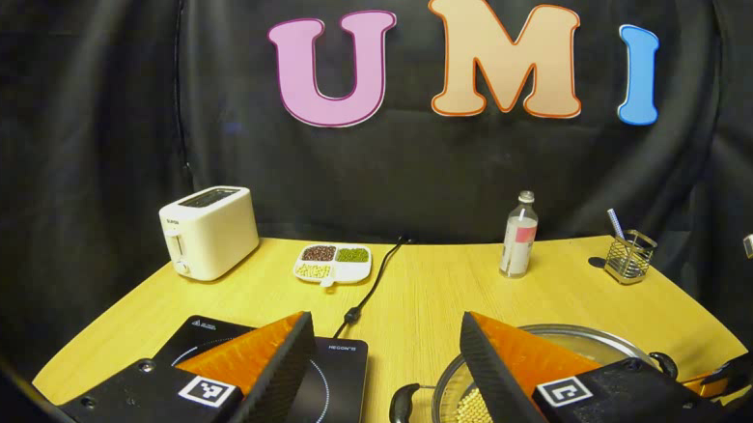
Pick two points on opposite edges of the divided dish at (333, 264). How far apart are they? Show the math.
Physical size ≈ 15.3 cm
Edges: (294, 265), (371, 265)
Size in the image = 371 - 294 = 77 px
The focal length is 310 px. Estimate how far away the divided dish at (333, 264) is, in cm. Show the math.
Depth = focal length × physical size / size in the image = 310 × 15.3 / 77 = 61.6 cm
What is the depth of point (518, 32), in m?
0.561
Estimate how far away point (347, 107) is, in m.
0.665
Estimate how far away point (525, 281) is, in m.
0.523
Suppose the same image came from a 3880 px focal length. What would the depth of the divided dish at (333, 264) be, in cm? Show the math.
Depth = focal length × physical size / size in the image = 3880 × 15.3 / 77 = 771.0 cm
